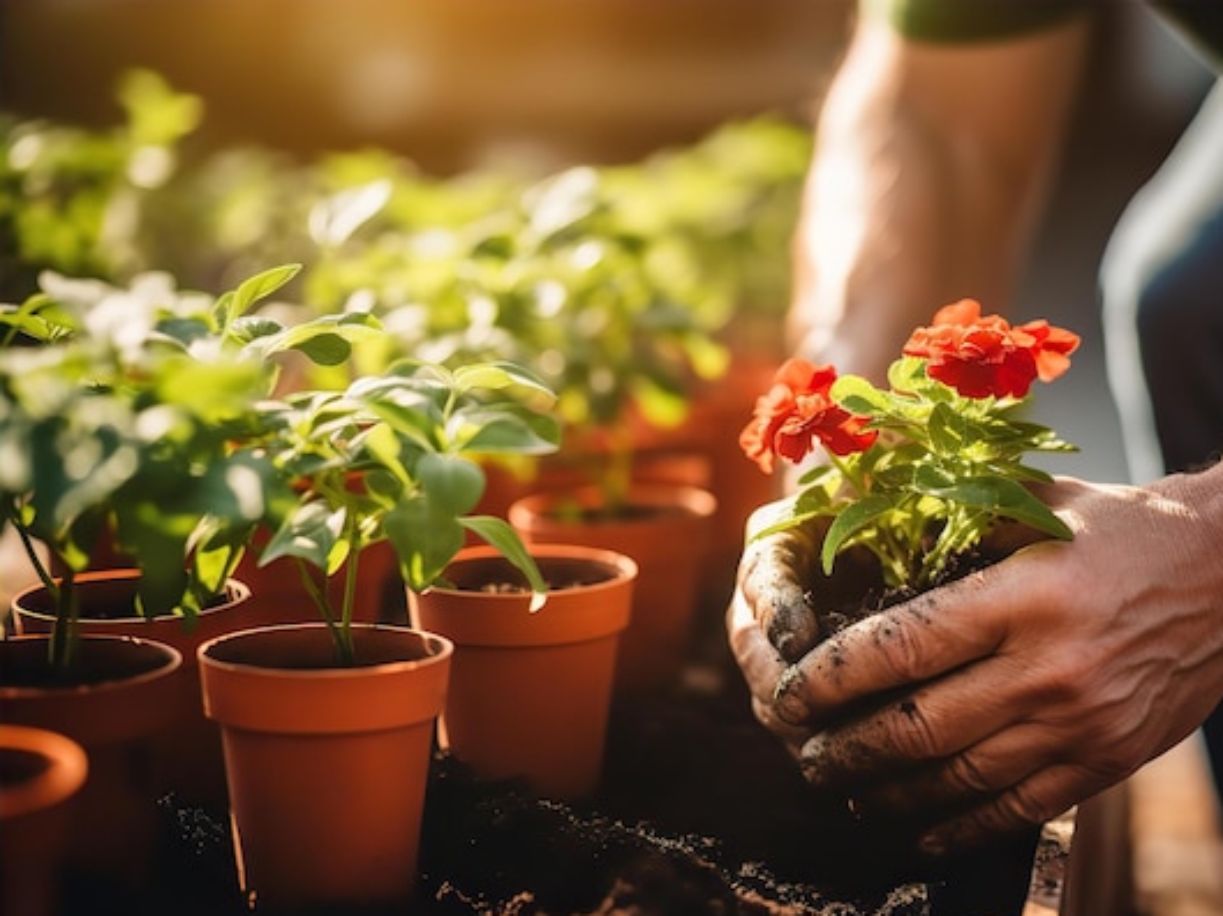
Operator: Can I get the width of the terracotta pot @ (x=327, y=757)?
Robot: about 10.2 cm
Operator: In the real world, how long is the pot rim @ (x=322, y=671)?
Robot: about 9.8 cm
